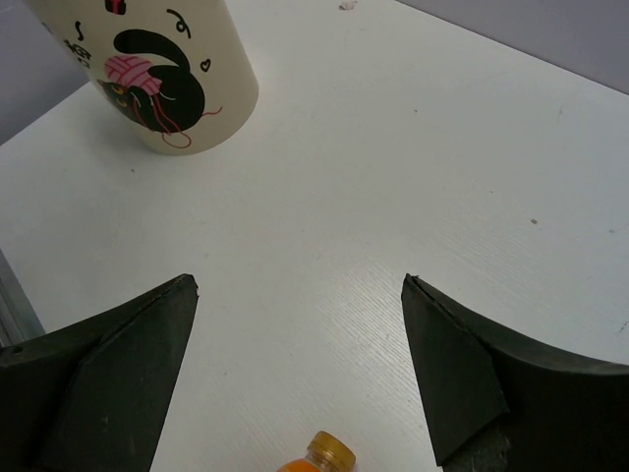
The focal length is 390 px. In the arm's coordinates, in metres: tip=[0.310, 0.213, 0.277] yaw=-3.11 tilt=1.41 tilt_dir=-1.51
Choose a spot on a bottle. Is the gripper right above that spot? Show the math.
Bottle: at (328, 454)
Spot straight below the gripper: (354, 389)
Offset right in the picture ≈ -0.021 m
Offset up in the picture ≈ -0.055 m
Picture right, in the arm's axes = (cos(yaw), sin(yaw)) = (cos(-3.11), sin(-3.11)) = (-1.000, -0.032)
Picture up, in the arm's axes = (-sin(yaw), cos(yaw)) = (0.032, -1.000)
Move = offset right * picture right + offset up * picture up = -0.021 * (-1.000, -0.032) + (-0.055) * (0.032, -1.000) = (0.019, 0.056) m
Target = tip + move = (0.310, 0.213) + (0.019, 0.056) = (0.329, 0.269) m
Length of the move = sqrt(0.019^2 + 0.056^2) = 0.059 m
Lined up (within 0.02 m)? 0.059 >= 0.02, so no
